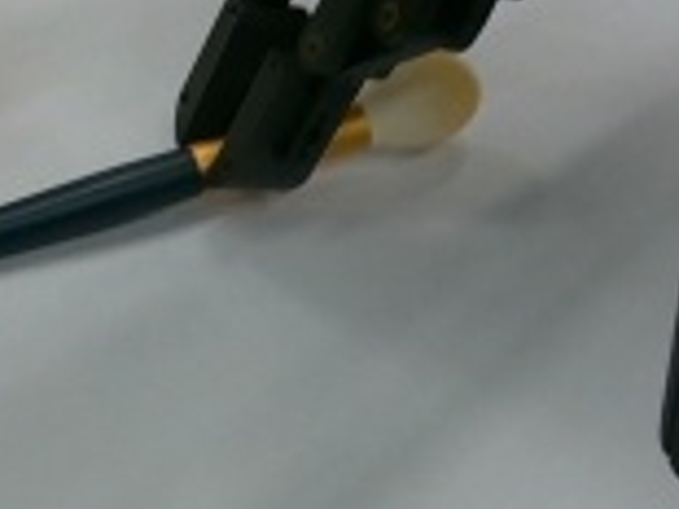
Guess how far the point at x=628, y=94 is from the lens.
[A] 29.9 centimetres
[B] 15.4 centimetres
[A]

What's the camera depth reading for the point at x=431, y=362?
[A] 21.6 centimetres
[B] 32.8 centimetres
[A]

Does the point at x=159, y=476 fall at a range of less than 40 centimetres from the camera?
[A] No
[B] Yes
[B]

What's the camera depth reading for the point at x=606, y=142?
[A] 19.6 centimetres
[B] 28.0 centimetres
[B]

